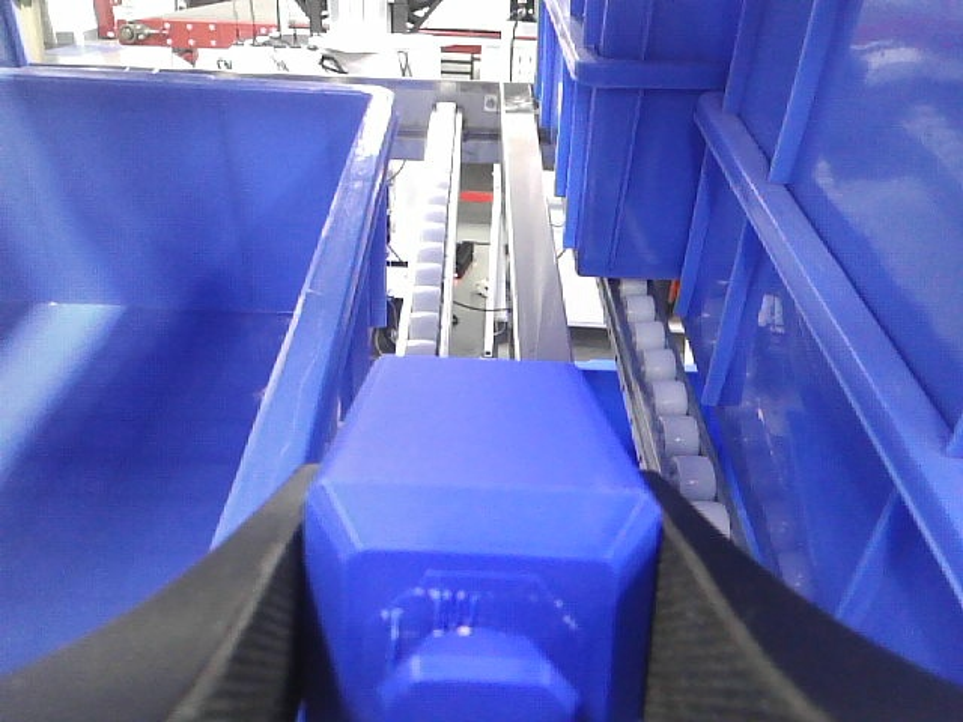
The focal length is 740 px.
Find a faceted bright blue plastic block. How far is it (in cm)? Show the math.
Location: (483, 515)
Opposite edges: (306, 539), (656, 539)
Span in pixels = 656 - 306 = 350 px
Actual span ≈ 4.3 cm
Distance = focal length × actual span / span in pixels = 740 × 4.3 / 350 = 9.1 cm
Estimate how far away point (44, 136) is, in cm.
47.7
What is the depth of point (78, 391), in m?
0.474
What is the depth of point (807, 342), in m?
0.359
